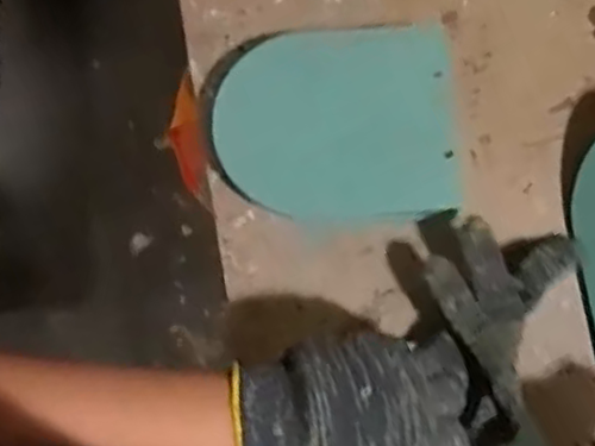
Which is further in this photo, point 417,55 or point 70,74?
point 70,74

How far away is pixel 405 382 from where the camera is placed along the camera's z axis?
0.46 metres

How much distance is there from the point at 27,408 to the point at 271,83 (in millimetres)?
294

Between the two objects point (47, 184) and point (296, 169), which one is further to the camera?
point (47, 184)

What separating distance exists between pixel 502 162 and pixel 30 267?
105.7 cm

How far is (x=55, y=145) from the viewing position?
1.52m

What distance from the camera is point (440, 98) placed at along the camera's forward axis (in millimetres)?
605

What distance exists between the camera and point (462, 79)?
631 millimetres

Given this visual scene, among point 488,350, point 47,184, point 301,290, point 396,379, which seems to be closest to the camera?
point 396,379

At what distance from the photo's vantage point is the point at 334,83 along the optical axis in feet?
2.01

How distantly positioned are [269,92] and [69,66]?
106.3cm

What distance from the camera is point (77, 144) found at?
1540mm

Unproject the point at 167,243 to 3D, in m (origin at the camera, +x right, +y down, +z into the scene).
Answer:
(-0.240, 0.037, 1.493)

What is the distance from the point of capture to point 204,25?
2.150 feet

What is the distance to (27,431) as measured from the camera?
0.44m

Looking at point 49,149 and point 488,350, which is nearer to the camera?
point 488,350

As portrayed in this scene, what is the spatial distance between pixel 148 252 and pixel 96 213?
120mm

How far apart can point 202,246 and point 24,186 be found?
0.34 metres

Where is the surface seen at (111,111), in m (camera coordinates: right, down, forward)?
(-0.358, -0.215, 1.567)

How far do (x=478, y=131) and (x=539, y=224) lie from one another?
0.280 feet

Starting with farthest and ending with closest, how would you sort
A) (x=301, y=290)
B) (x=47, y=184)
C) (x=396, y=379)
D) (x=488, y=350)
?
(x=47, y=184) > (x=301, y=290) > (x=488, y=350) > (x=396, y=379)

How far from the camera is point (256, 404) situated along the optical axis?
17.75 inches

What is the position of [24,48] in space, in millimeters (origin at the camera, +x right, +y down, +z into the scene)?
(-514, -330, 1542)
